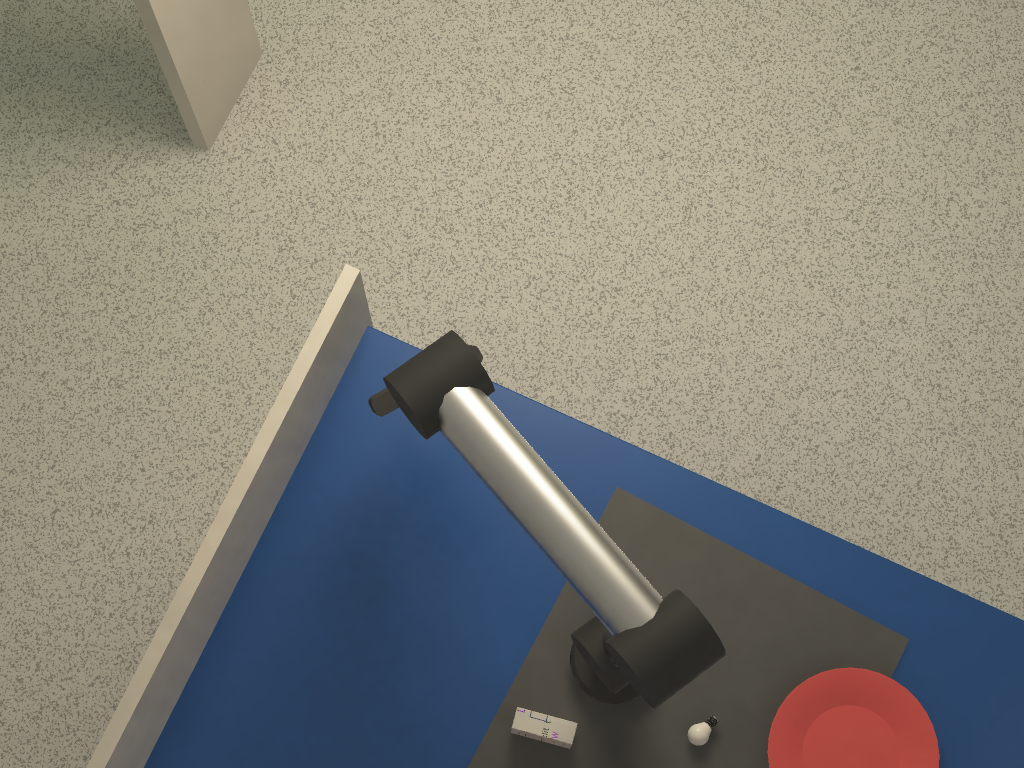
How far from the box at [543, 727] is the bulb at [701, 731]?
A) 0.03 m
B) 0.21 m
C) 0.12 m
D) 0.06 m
B)
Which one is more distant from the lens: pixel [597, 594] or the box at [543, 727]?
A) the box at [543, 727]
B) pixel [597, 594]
A)
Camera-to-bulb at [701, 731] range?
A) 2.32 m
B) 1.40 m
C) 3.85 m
A)
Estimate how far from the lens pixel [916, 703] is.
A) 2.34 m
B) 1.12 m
A)
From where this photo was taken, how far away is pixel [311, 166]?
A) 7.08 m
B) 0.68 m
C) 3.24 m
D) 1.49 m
C)
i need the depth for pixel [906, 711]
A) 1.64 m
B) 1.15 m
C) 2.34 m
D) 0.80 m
C)
